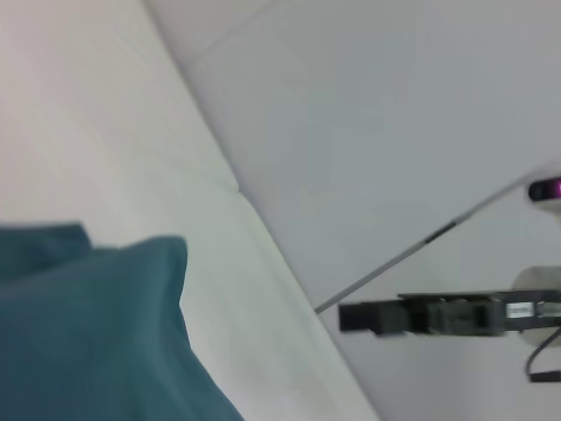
Q: what depth is the spot at (x=512, y=250) at
Round it.
A: about 78 cm
Q: What distance separates the spot at (x=52, y=99) from the camera? Round it.
A: about 56 cm
Q: Could you check if the spot at (x=62, y=89) is closer to the camera than 40 cm?
A: nope
Q: Which is farther out, the spot at (x=119, y=330) or the spot at (x=310, y=273)?
A: the spot at (x=310, y=273)
Q: Is the spot at (x=225, y=36) less than 48 cm away from where the picture was taken?
A: nope
Q: Please tell me the depth of the spot at (x=391, y=1) as seen from the camera. Round it.
A: about 85 cm
Q: How much is the distance from the spot at (x=52, y=99) to the spot at (x=225, y=36)? Round it.
A: about 42 cm
